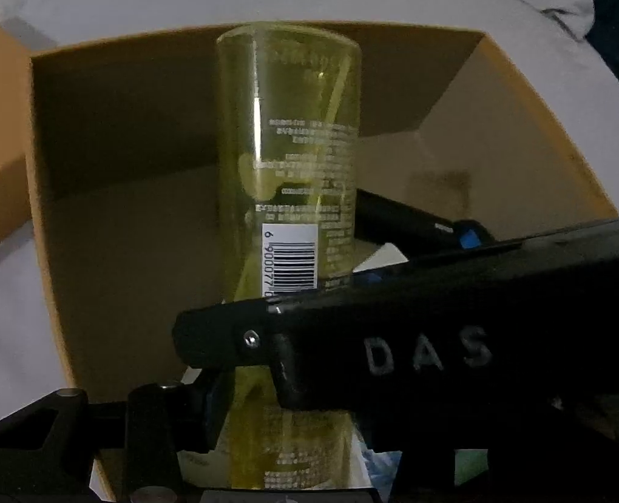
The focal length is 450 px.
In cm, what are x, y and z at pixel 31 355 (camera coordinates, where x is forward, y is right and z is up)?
(20.0, -14.2, -5.3)

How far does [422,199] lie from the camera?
1.070 ft

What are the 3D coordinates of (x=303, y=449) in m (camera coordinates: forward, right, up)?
(0.126, -0.001, -0.058)

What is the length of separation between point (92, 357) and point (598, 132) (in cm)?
60.7

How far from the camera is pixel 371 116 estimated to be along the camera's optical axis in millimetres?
319

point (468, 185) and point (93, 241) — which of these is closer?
point (93, 241)

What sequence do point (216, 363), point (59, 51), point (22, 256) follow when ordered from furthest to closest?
point (22, 256) > point (59, 51) > point (216, 363)

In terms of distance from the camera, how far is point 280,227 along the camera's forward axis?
0.406ft

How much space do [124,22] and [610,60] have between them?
821 mm

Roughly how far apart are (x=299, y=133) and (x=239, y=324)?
0.177ft

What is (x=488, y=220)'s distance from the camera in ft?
1.05

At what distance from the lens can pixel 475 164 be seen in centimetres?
31.6

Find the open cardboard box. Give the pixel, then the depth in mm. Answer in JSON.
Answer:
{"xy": [99, 190], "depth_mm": 252}

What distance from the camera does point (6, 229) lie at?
0.22m

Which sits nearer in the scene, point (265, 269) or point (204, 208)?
point (265, 269)

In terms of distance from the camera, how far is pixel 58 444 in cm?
7.0

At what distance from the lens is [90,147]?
0.721 feet

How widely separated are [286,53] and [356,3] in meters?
0.43
